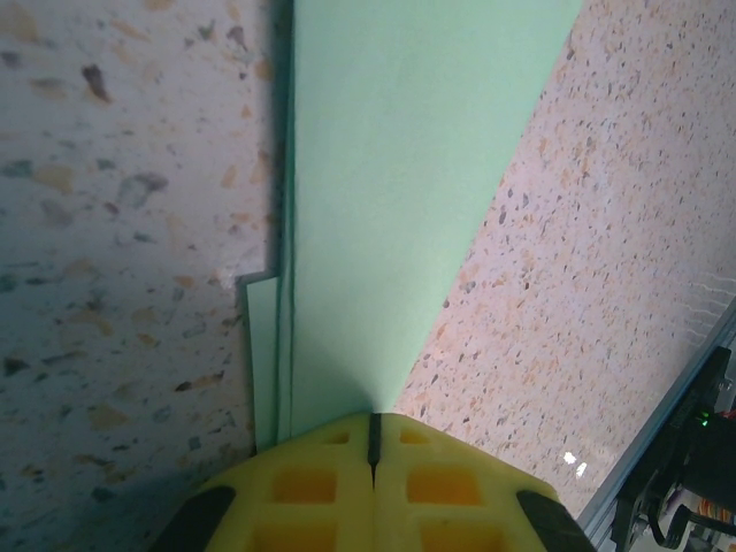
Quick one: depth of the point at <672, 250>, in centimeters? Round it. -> Around 21 centimeters
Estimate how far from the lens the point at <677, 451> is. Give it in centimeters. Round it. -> Around 32 centimeters
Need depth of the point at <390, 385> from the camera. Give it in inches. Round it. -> Around 4 inches
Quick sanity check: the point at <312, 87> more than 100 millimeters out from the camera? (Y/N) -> N
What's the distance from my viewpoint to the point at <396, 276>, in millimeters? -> Around 85 millimeters
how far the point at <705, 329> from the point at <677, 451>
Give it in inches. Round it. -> Around 4 inches
